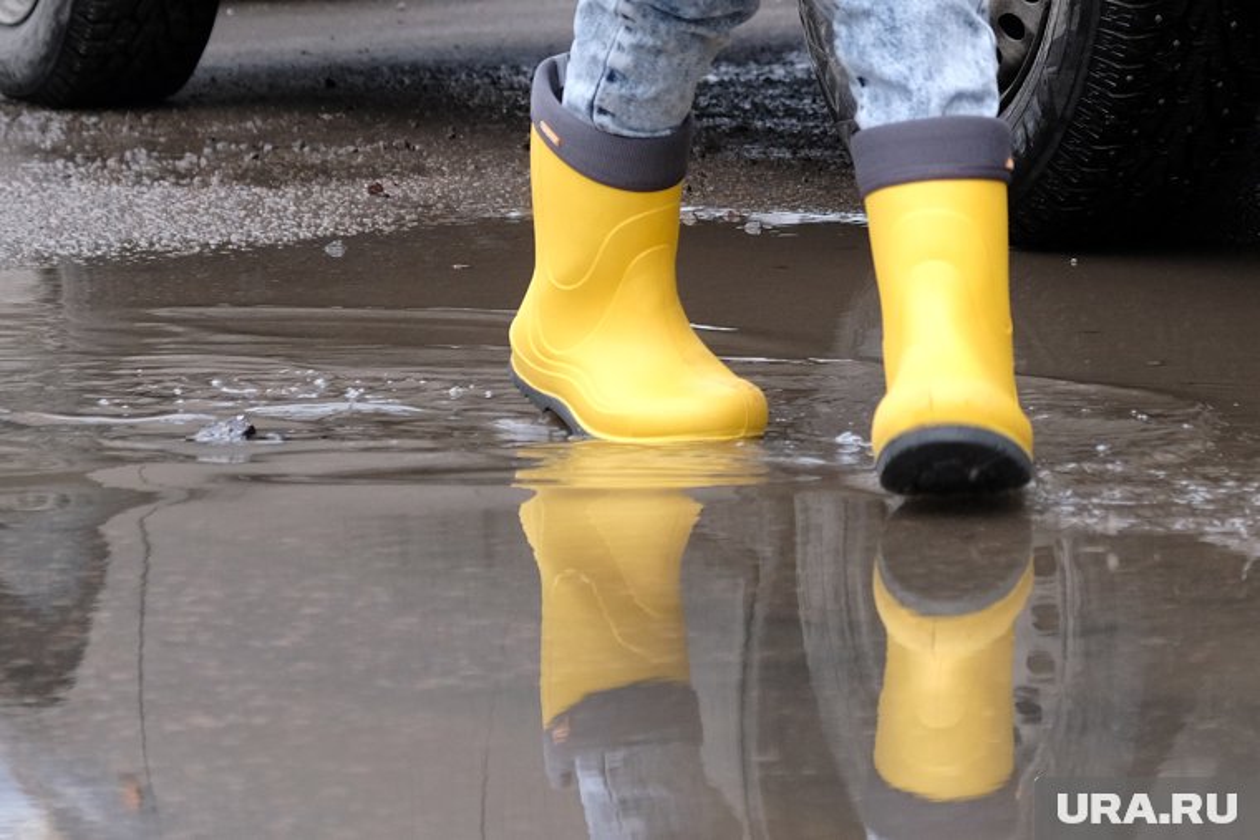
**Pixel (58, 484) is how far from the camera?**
around 1.76 m

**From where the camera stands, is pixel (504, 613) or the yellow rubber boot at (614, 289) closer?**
pixel (504, 613)

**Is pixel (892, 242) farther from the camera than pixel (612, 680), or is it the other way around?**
pixel (892, 242)

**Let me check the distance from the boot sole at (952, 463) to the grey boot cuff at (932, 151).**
around 0.19 m

